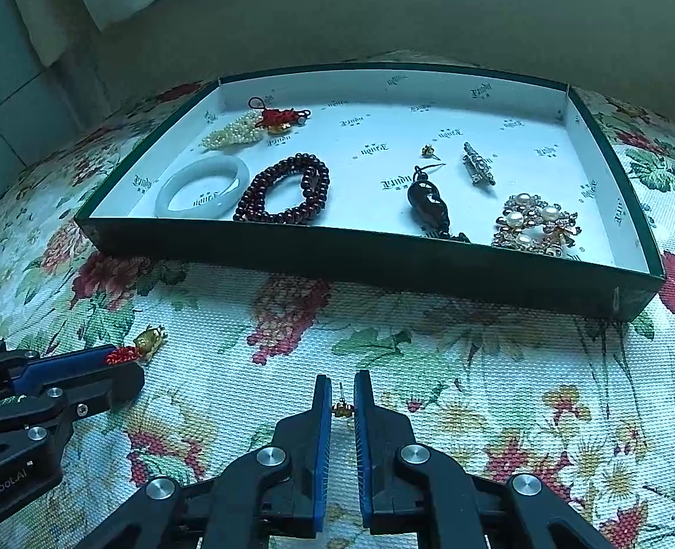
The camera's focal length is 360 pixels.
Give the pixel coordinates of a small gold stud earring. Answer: (342, 408)
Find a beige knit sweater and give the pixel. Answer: I can't answer that: there isn't a beige knit sweater in the photo.
